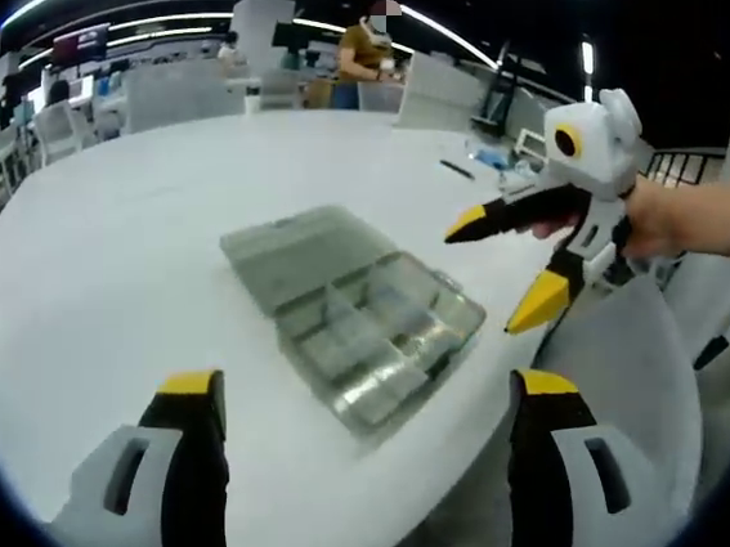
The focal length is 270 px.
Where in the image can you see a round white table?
(93, 254)

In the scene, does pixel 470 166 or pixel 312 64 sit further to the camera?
pixel 312 64

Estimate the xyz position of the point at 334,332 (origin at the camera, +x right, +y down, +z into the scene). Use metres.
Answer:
(-0.029, 0.056, 0.254)

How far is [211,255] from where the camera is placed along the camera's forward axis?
0.30m

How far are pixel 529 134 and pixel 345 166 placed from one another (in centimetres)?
107.9

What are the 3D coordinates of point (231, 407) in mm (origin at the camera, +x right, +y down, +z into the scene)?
(-105, 108, 180)

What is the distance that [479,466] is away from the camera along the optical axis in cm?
18.2

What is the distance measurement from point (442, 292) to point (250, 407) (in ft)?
0.70

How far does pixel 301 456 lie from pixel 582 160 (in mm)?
300

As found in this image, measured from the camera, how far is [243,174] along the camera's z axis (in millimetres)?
472

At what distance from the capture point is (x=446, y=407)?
8.56 inches

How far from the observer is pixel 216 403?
7.9cm

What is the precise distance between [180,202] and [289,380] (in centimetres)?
34.9

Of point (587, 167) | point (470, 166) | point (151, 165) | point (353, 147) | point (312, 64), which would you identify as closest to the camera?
point (587, 167)

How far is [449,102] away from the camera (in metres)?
1.25

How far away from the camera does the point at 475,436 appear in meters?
0.20

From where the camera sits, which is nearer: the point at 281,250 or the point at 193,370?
the point at 193,370

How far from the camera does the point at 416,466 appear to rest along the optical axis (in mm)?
173
